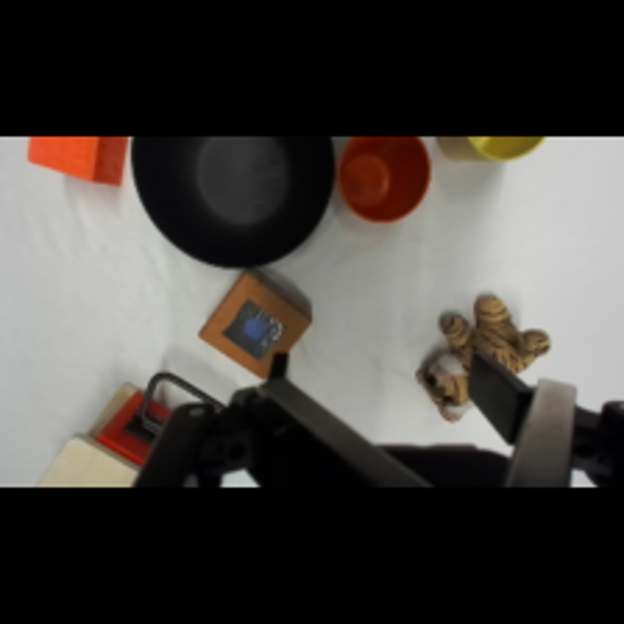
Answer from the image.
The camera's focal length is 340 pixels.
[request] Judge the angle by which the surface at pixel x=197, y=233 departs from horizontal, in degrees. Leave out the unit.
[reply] 63
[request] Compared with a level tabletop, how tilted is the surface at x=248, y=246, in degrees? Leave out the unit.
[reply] 57
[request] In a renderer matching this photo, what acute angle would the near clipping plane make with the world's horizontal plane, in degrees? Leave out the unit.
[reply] 14
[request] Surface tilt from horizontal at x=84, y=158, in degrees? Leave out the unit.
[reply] 8
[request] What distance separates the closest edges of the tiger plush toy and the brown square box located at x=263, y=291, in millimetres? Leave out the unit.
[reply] 148
